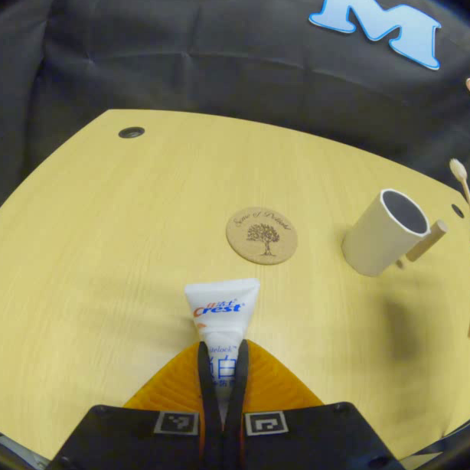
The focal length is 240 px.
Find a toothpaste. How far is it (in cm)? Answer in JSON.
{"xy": [221, 301], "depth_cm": 15.0}
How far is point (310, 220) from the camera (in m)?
0.384
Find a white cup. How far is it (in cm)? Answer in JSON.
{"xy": [392, 226], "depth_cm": 25.0}
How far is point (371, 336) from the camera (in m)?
0.262
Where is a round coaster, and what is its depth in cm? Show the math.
Position in the image: (262, 236)
Endpoints: (227, 224), (296, 247)
Span in pixels = √((296 - 227)² + (247 - 224)²) = 73 px
Real span ≈ 10.7 cm
Distance = focal length × real span / span in pixels = 240 × 10.7 / 73 = 35.2 cm
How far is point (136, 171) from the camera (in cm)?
40.4
